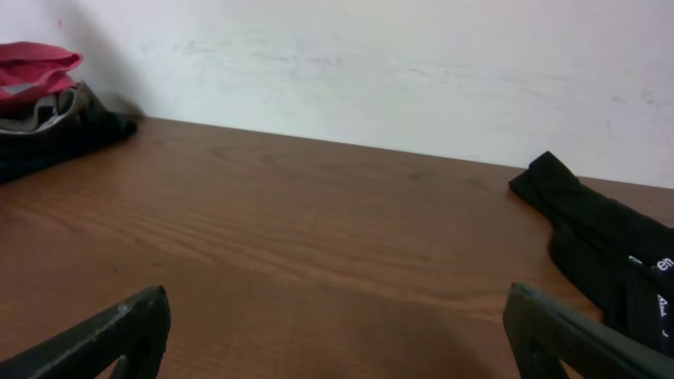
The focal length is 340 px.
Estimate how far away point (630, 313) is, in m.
0.306
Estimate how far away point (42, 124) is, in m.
0.469
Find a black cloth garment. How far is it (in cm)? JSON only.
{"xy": [68, 126], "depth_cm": 49.7}
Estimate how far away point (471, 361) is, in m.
0.266
